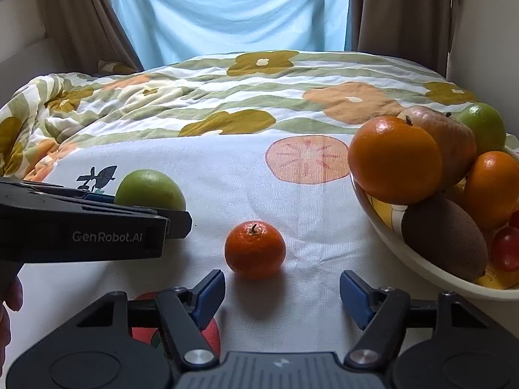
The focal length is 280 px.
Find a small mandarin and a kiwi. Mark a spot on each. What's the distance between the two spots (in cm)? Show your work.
Small mandarin: pixel (255, 250), depth ≈ 16.0 cm
Kiwi: pixel (446, 237), depth ≈ 14.0 cm
Gap across the image ≈ 11.0 cm
Depth gap = 16.0 − 14.0 = 2.0 cm
Total distance = √(gap across the image² + depth gap²) = √(11.0² + 2.0²) = 11.2 cm
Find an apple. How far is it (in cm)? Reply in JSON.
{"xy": [150, 190], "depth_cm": 17.5}
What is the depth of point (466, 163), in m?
0.17
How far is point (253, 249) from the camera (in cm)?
16.0
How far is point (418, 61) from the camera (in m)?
1.16
